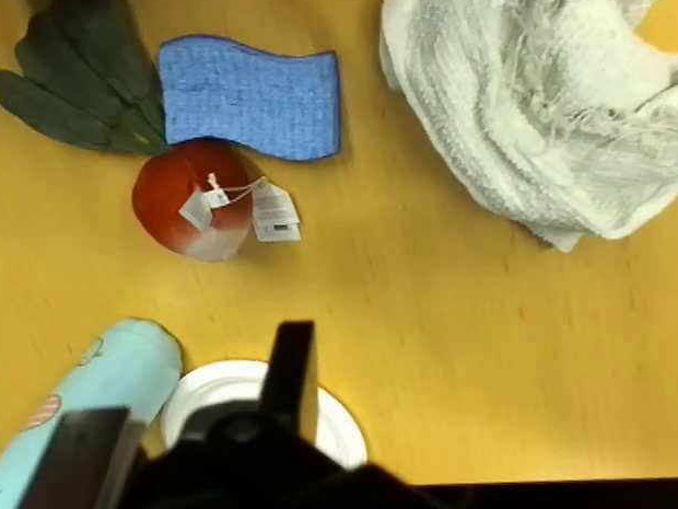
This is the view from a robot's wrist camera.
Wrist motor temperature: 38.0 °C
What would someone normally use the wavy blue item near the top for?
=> It looks like a sponge, which is normally used for wiping and cleaning.
how far away is the rumpled off-white woven towel near column 560, row 90 from the camera in this shot
No need to be exact.
=> 40cm.
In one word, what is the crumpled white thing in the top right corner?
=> Towel
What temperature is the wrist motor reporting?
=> The wrist motor is reporting 38.0 °C.
Is the spot at pixel column 187, row 285 at less than 90cm from the camera?
=> Yes.
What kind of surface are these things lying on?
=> They are lying on a yellowish, wood-like tabletop.
